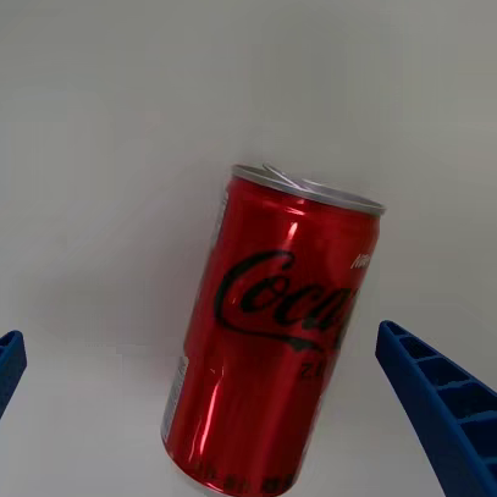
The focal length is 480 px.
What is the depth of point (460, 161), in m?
0.196
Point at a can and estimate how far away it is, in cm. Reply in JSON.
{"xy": [277, 291], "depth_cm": 14.0}
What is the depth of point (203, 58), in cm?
17.5
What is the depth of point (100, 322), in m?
0.189
